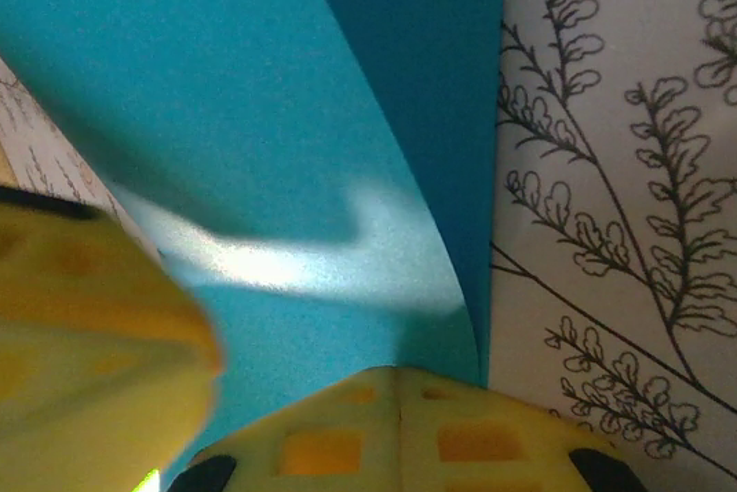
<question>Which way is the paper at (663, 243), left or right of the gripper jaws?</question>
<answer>Right</answer>
